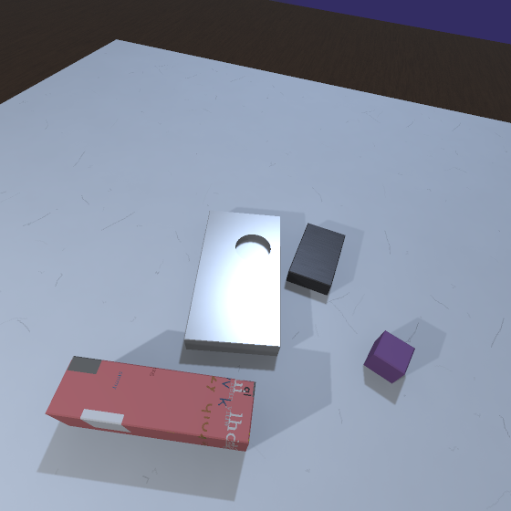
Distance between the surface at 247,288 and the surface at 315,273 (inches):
2.6
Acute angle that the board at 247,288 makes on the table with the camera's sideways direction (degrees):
87
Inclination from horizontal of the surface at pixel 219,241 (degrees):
0
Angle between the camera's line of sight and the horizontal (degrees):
52
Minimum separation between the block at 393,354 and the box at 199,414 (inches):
3.8
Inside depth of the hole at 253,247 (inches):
0.3
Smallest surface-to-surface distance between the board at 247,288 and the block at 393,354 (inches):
2.8
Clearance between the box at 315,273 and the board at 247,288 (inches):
0.3
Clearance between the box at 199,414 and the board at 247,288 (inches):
1.2
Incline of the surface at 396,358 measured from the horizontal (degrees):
0
